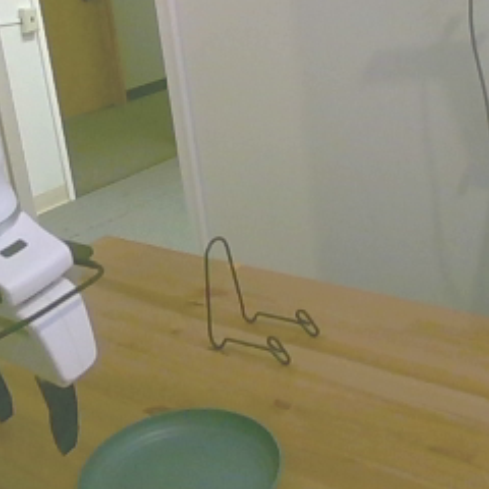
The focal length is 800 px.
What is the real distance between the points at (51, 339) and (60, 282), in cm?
4.4
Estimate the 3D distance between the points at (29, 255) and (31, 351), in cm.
8.0
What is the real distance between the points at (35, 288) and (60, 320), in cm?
3.2
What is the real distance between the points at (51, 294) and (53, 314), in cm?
1.6
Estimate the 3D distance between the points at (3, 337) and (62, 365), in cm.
7.1
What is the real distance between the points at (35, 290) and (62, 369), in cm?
6.6
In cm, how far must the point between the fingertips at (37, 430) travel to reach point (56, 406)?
8.0
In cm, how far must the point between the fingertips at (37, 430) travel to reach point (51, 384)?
10.3
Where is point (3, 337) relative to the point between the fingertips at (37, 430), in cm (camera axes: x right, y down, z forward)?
-1.0, -10.2, -7.6
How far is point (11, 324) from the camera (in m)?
0.630
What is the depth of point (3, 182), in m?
0.619
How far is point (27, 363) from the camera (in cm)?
63.4
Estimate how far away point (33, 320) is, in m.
0.587
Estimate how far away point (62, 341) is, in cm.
59.9
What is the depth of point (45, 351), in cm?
60.6
